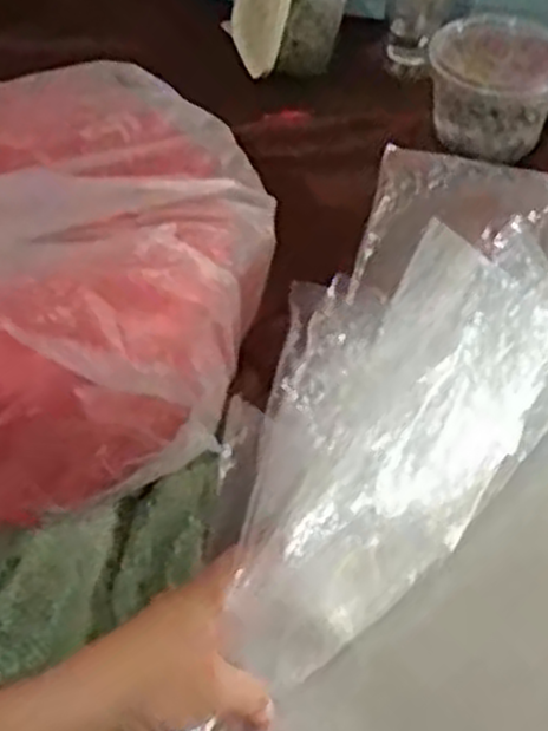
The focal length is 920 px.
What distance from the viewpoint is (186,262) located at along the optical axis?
0.500 meters

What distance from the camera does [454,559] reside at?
1.529ft

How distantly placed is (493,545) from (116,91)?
1.160 feet

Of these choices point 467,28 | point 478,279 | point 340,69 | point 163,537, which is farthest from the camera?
point 340,69

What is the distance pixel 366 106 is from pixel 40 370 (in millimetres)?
483

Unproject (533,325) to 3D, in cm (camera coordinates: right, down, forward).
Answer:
(13.8, -2.1, 48.9)

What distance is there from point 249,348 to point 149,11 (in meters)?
0.481

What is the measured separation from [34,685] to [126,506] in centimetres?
14.9

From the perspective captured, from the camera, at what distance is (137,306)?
1.584ft

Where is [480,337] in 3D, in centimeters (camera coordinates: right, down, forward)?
(10.5, -1.4, 46.7)

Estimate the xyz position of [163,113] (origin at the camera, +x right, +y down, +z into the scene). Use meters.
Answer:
(-0.068, -0.155, 0.581)

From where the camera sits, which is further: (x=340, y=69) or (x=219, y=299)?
(x=340, y=69)

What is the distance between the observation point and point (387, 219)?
52.5 centimetres

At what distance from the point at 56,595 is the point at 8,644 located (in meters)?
0.035

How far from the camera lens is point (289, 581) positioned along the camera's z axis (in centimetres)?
43.0

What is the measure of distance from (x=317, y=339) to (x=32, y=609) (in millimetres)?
204

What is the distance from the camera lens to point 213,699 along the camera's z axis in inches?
15.50

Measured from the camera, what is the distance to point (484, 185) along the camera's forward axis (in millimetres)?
543

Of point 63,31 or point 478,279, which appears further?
point 63,31

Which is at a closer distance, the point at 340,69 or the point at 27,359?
the point at 27,359

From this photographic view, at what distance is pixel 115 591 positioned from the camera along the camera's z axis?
498 mm

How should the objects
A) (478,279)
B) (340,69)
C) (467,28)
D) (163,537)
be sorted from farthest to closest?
1. (340,69)
2. (467,28)
3. (163,537)
4. (478,279)

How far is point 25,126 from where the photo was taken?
548 mm
